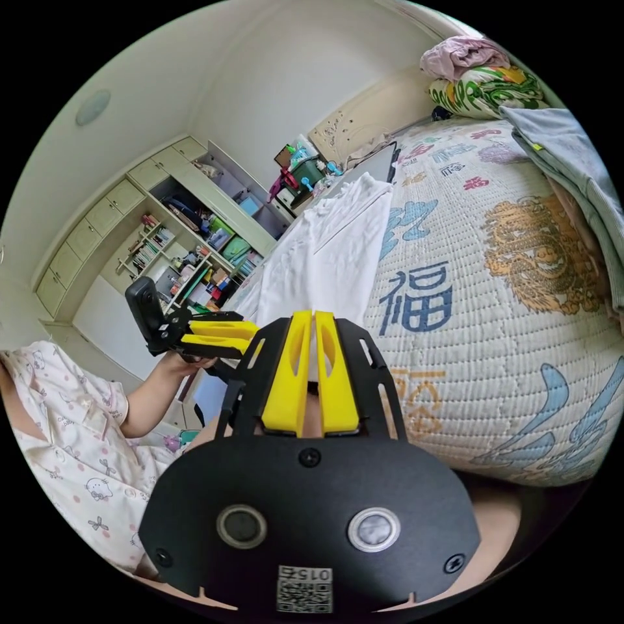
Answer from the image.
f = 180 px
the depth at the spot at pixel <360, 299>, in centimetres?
Around 31.6 centimetres
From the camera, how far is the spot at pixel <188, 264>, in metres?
Around 3.534 metres
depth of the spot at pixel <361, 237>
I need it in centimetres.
Around 44.1 centimetres
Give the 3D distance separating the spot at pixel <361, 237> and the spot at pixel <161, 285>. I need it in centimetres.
Around 470.4 centimetres
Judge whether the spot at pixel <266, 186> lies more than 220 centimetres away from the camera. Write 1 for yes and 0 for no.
1
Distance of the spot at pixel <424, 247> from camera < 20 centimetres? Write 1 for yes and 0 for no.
0
